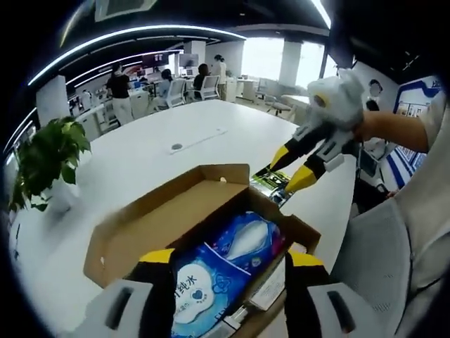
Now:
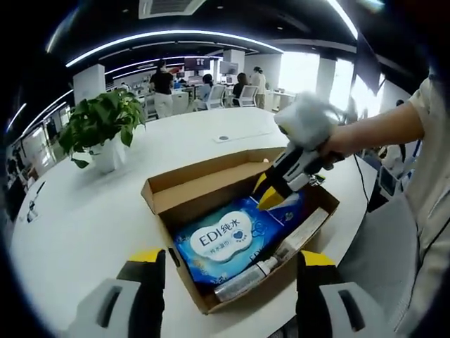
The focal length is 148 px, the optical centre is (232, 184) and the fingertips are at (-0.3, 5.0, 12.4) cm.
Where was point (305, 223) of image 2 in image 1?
[276, 273]
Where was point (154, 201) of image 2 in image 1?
[104, 261]
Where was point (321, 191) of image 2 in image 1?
[295, 223]
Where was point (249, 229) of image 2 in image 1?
[208, 286]
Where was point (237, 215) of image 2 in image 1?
[192, 270]
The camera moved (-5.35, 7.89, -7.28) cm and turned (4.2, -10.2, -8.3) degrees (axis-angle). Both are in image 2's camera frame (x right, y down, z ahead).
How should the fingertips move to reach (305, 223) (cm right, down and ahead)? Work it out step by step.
In image 1: (276, 273)
Lens distortion: too large to triangulate
Depth: about 22.6 cm
Right of the camera: about 12.6 cm
Down from the camera: about 6.8 cm
Offset = (right, down, depth) - fingertips = (12.6, 6.8, 22.6) - (-0.3, 5.0, 12.4) = (12.9, 1.8, 10.2) cm
Between the fingers? no
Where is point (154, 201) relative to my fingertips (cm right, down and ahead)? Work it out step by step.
In image 1: (104, 261)
Lens distortion: too large to triangulate
Depth: about 25.7 cm
Right of the camera: about -15.0 cm
Down from the camera: about 3.4 cm
Offset = (right, down, depth) - fingertips = (-15.0, 3.4, 25.7) - (-0.3, 5.0, 12.4) = (-14.7, -1.6, 13.3) cm
Between the fingers? no
